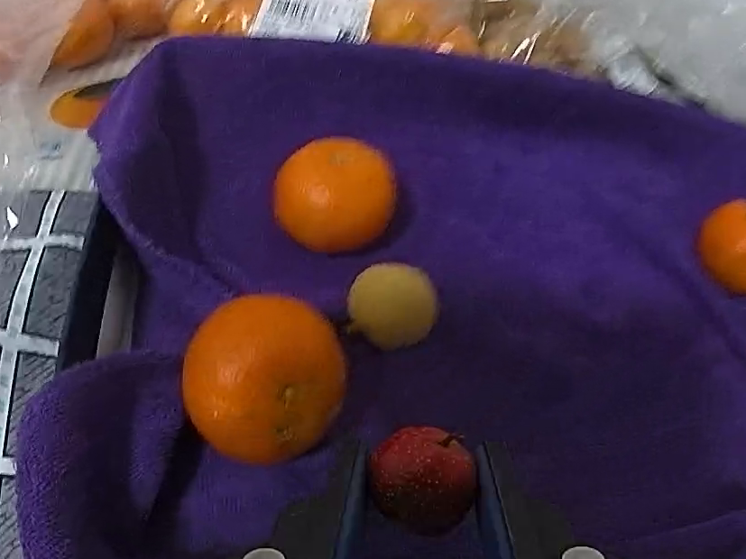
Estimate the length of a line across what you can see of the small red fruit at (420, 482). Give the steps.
Real size ≈ 2.3 cm
Edges: (399, 525), (446, 431)
Size in pixels = √((446 − 399)² + (525 − 431)²) = 105 px
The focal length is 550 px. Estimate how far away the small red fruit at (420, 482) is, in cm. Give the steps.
Depth = focal length × real size / size in pixels = 550 × 2.3 / 105 = 12.0 cm
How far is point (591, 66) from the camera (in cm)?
26.6
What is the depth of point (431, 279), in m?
0.186
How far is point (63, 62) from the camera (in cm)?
21.5
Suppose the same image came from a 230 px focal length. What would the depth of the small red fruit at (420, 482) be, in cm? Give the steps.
Depth = focal length × real size / size in pixels = 230 × 2.3 / 105 = 5.0 cm
